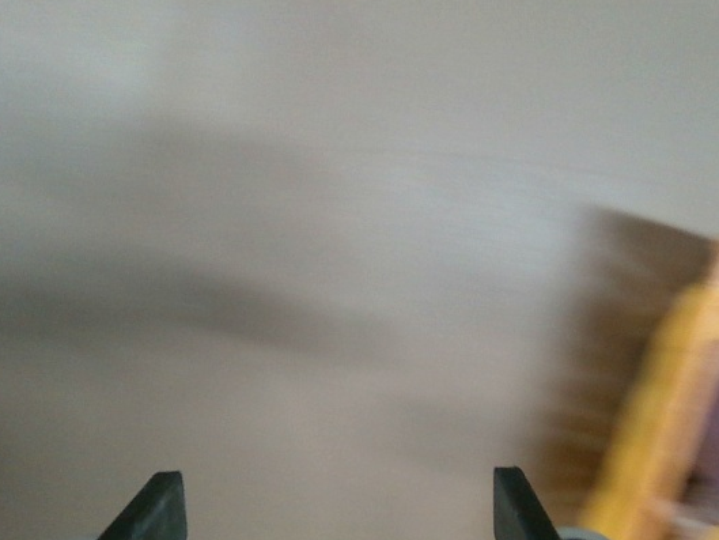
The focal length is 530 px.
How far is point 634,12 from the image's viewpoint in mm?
263

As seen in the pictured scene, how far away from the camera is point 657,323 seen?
0.284 meters

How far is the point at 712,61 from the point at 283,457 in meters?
0.310

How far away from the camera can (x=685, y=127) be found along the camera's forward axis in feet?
0.894

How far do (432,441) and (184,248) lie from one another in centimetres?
16.9

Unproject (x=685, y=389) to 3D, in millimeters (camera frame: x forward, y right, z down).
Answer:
(226, 145, 53)

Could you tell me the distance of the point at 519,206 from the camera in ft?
0.896

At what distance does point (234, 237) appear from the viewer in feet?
0.875

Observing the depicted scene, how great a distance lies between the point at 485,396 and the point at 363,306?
86mm

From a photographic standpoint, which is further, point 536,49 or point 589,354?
point 589,354

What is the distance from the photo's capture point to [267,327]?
0.903 feet

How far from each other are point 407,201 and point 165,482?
17.6 cm

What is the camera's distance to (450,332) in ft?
0.925

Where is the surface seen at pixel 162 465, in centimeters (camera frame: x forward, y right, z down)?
(28.3, -10.6, 10.6)

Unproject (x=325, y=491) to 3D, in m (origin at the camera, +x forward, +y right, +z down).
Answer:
(0.292, -0.019, 0.125)

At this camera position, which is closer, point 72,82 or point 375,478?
point 72,82

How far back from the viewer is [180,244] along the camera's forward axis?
0.871 ft

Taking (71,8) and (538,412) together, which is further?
(538,412)

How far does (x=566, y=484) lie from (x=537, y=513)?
21.0 cm

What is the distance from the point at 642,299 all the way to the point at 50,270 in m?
0.308

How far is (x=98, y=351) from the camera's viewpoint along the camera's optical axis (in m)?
0.271
